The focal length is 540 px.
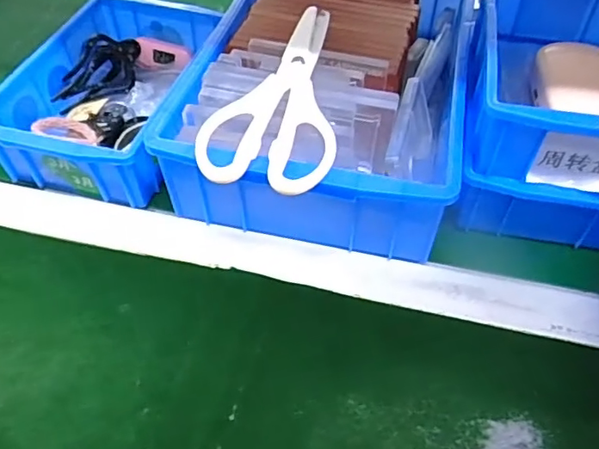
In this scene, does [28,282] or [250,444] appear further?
[28,282]

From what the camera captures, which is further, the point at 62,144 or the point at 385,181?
the point at 62,144

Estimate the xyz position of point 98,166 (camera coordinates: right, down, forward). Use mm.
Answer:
(-143, -42, 393)

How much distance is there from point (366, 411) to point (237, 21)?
1.024 ft

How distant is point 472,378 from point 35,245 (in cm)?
31.4

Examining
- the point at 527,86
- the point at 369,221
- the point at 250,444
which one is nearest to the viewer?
the point at 250,444

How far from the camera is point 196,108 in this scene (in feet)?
1.243

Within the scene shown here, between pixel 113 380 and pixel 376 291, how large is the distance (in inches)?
6.93

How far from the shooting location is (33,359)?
0.343 metres

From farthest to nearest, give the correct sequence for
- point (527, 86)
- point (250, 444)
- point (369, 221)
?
point (527, 86), point (369, 221), point (250, 444)

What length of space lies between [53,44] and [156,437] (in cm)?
33.0

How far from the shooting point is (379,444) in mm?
305

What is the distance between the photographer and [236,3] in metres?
0.450

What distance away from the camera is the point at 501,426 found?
31.1 centimetres

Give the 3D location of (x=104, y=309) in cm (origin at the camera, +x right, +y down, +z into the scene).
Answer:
(-12.8, 5.6, 36.3)

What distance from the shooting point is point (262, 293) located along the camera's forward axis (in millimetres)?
365

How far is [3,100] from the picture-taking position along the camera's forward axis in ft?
1.368

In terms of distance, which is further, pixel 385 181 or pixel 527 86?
pixel 527 86

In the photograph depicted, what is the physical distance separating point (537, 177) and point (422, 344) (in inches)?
5.18

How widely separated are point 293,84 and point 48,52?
225mm

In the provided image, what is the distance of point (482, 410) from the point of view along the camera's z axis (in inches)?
12.48

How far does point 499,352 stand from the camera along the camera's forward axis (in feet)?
1.123

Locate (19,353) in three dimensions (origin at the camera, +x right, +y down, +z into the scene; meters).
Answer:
(-0.175, 0.081, 0.346)
